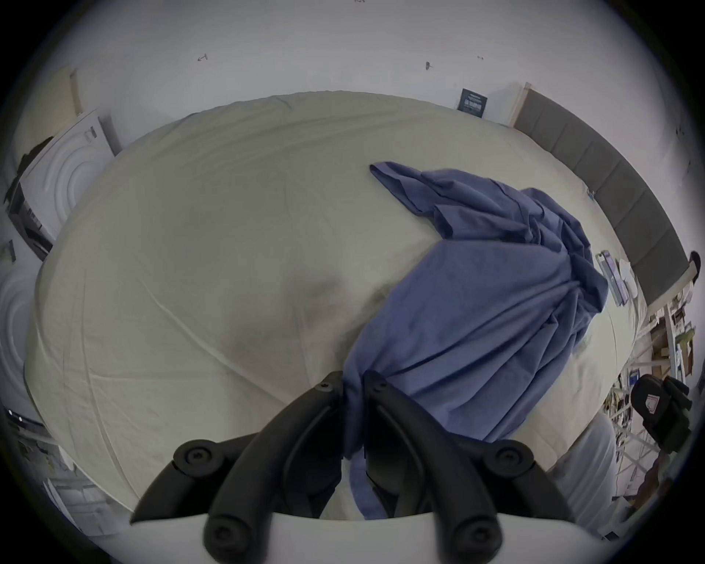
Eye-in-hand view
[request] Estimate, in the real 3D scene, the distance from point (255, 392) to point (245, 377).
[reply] roughly 0.5 in
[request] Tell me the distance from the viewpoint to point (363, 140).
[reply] Roughly 11.8 in.
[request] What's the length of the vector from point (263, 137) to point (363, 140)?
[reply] Around 7.0 in.
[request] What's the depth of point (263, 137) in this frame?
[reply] Roughly 11.5 in from the viewpoint.
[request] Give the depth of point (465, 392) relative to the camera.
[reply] About 4.7 in from the camera.
